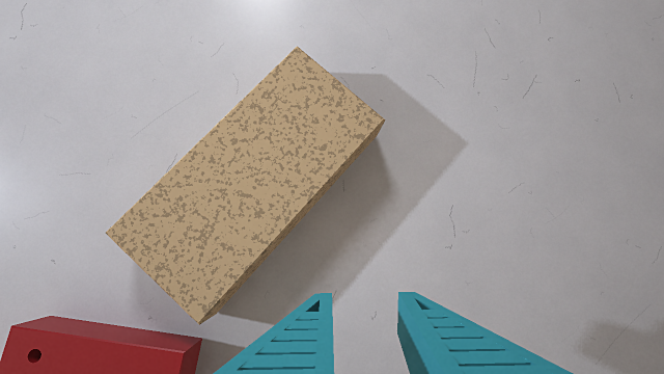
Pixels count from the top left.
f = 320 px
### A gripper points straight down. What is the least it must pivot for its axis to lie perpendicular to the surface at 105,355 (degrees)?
0

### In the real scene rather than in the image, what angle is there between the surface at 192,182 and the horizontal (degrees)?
0

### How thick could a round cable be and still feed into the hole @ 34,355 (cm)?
0.5

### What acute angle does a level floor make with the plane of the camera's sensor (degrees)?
11

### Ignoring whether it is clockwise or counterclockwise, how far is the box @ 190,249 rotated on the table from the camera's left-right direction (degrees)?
49

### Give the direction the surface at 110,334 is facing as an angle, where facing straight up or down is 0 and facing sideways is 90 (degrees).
90

